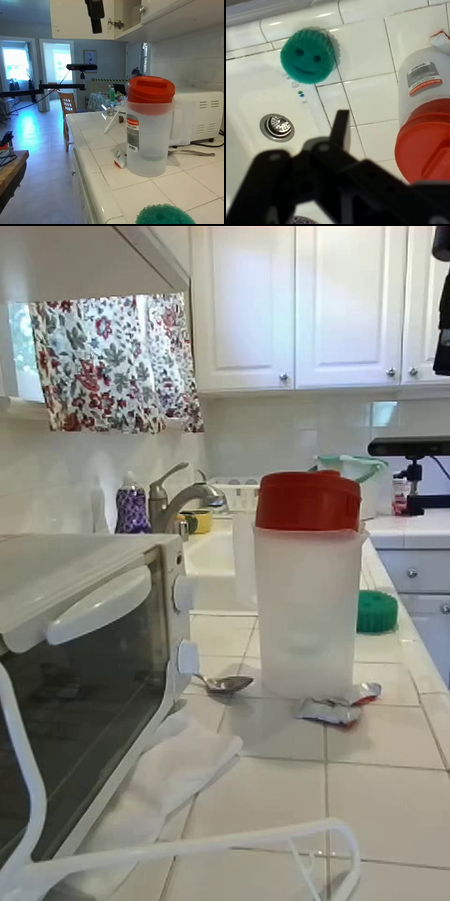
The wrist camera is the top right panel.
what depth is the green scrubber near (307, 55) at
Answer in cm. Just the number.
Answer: 49.7
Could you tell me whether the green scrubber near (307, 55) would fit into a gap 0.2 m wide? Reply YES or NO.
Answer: YES
